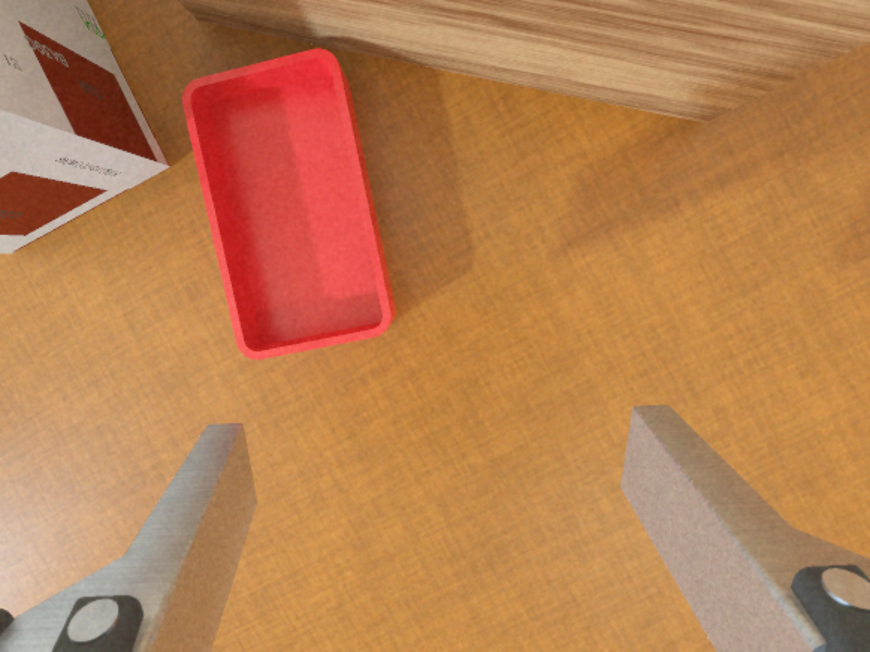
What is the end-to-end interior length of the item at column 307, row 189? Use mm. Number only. 63
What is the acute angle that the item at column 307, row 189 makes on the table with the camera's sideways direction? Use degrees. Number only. 79
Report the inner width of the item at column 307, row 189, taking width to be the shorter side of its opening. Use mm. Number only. 34
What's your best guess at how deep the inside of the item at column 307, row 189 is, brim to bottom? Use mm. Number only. 12
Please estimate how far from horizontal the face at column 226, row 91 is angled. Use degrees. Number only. 89
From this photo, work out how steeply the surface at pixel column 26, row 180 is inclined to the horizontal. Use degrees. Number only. 90
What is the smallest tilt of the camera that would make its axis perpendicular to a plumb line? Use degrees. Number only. 82
